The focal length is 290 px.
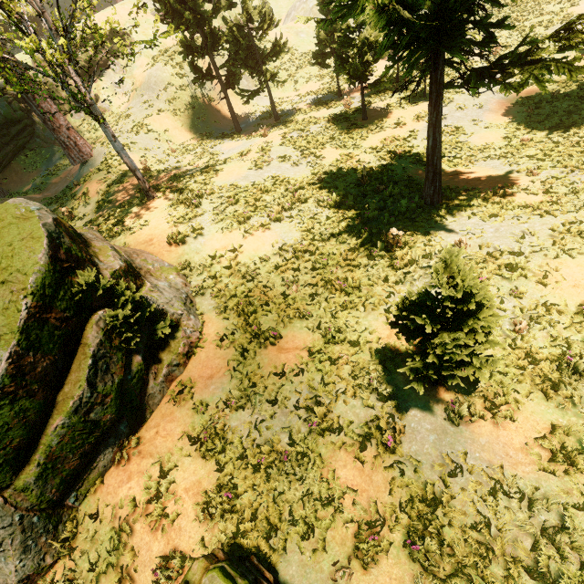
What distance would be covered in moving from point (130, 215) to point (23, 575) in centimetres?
1215

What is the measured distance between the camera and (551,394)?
579cm

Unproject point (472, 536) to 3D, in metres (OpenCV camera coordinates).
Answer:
(2.99, 4.05, 4.84)

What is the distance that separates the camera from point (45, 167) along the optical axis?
2775 centimetres

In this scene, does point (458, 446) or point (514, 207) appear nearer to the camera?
point (458, 446)

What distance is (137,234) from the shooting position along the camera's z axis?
1205 cm

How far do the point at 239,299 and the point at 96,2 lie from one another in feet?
41.6

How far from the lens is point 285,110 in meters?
24.8

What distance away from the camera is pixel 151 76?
963 inches

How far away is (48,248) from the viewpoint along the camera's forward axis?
6047 millimetres

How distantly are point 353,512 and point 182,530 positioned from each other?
3434 mm

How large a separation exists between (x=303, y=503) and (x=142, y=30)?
45.7 m

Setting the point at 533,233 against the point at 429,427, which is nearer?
the point at 429,427

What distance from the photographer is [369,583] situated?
4793mm

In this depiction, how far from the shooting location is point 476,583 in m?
4.46

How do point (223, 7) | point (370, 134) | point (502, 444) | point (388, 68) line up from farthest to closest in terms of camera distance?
point (223, 7) > point (370, 134) > point (388, 68) > point (502, 444)

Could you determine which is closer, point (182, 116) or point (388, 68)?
point (388, 68)

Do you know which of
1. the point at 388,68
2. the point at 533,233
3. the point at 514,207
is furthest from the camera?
the point at 514,207

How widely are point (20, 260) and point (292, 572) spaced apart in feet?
25.2

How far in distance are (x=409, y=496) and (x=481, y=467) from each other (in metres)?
1.43

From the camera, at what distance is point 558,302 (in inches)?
280

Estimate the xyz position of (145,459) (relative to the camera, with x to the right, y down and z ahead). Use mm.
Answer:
(-3558, 4068, 7094)

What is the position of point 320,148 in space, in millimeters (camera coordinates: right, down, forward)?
(1586, -7929, 16109)
